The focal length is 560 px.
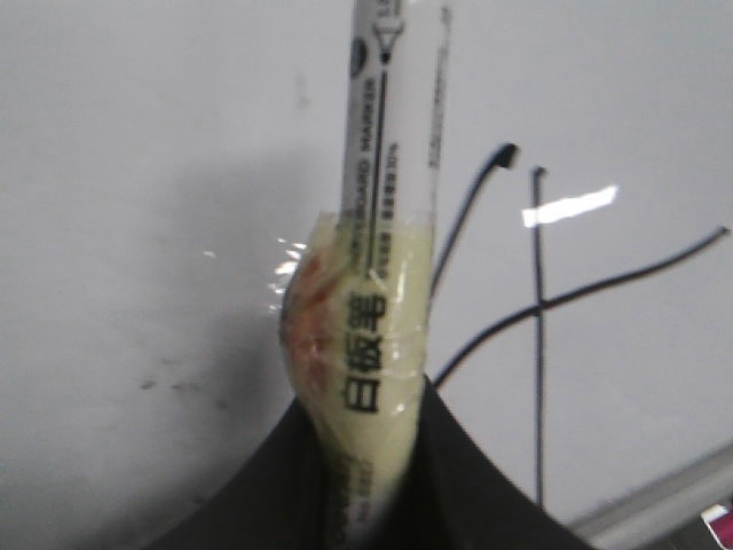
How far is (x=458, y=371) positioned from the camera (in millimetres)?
186

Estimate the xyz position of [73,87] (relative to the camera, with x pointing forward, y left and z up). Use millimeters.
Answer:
(139, 72, 40)

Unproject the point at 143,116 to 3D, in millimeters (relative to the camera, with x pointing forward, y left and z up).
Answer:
(146, 57, 35)

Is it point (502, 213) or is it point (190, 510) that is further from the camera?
point (502, 213)

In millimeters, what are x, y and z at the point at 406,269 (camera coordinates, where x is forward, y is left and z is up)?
(88, -6, -3)

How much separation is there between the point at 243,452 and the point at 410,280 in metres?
0.096

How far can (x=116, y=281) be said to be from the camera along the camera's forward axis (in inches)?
5.67

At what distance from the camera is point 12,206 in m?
0.135

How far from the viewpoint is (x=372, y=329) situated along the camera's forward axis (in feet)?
0.287

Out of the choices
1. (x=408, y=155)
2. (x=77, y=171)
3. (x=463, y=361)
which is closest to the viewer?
(x=408, y=155)

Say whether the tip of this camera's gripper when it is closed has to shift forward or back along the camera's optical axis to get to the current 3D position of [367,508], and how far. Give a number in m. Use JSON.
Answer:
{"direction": "back", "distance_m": 0.025}

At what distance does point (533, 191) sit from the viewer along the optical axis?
0.195m

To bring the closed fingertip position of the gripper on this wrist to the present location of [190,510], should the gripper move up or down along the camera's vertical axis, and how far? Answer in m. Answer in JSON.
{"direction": "down", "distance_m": 0.037}

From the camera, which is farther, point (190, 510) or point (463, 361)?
point (463, 361)

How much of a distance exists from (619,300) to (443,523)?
0.558 feet

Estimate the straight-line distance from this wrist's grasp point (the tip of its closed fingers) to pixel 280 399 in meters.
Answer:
0.052

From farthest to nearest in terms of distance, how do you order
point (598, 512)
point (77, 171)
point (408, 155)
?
point (598, 512), point (77, 171), point (408, 155)

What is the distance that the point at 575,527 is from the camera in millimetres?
205

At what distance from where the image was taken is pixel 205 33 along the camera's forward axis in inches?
5.95

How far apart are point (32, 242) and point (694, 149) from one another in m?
0.231

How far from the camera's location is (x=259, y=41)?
0.157 meters

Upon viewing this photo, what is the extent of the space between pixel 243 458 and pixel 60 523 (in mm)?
46

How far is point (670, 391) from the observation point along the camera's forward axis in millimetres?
226

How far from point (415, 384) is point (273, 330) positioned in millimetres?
76

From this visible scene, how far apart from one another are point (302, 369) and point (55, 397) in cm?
8.3

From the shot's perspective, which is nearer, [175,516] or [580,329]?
[175,516]

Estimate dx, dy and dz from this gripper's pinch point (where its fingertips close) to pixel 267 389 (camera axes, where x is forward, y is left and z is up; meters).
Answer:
(0.044, 0.028, -0.006)
